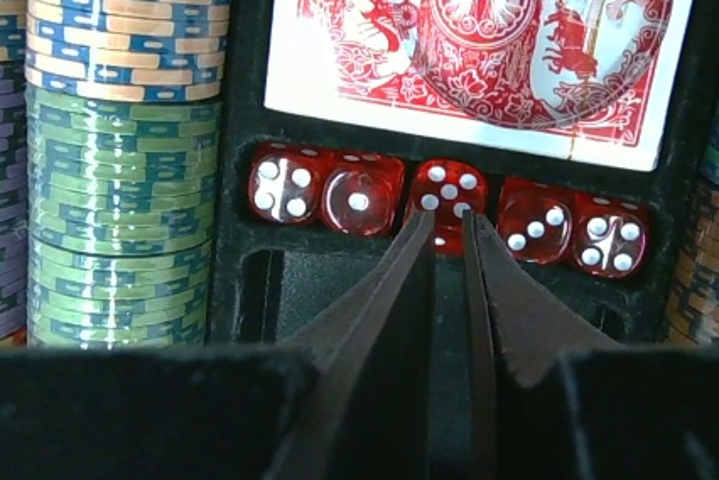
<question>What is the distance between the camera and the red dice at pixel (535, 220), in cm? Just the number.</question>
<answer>15.5</answer>
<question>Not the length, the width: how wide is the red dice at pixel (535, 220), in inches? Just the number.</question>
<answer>0.7</answer>
